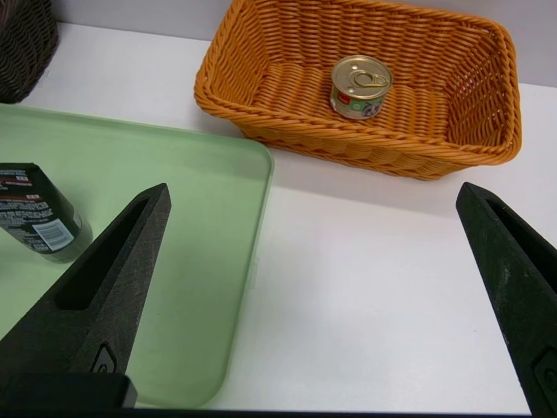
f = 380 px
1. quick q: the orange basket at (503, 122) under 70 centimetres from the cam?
yes
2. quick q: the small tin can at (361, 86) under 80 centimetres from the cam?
yes
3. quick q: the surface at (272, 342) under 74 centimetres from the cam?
yes
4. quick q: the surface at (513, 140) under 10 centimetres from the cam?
no
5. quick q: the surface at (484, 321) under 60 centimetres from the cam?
yes
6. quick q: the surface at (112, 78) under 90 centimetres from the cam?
yes
